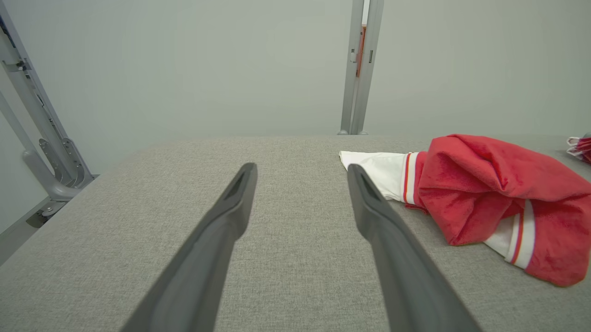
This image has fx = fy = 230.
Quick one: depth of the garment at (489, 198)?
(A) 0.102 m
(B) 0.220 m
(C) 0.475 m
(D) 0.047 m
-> B
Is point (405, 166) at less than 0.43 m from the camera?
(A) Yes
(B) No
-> A
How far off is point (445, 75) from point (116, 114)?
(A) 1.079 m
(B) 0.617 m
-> A
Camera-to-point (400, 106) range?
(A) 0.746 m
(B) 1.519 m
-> A
